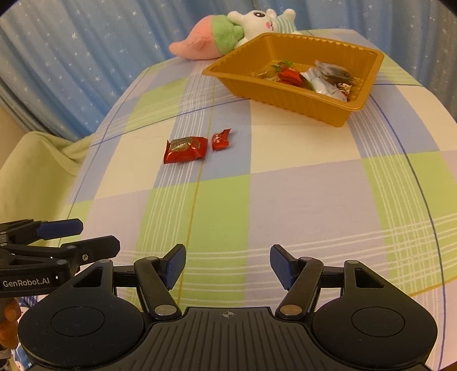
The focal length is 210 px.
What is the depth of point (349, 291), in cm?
6.2
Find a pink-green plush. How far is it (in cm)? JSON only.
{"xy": [214, 36], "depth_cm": 43.0}
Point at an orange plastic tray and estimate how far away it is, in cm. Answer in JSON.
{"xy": [234, 68], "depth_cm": 36.5}
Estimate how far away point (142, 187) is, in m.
0.324
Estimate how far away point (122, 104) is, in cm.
55.2
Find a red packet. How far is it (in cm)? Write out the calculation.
Position in the image: (189, 148)
Edges: (165, 151), (206, 147)
Size in pixels = √((206 - 165)² + (151 - 147)²) = 41 px
Physical size ≈ 6.3 cm
Distance from the camera = focal length × physical size / size in pixels = 210 × 6.3 / 41 = 32.3 cm
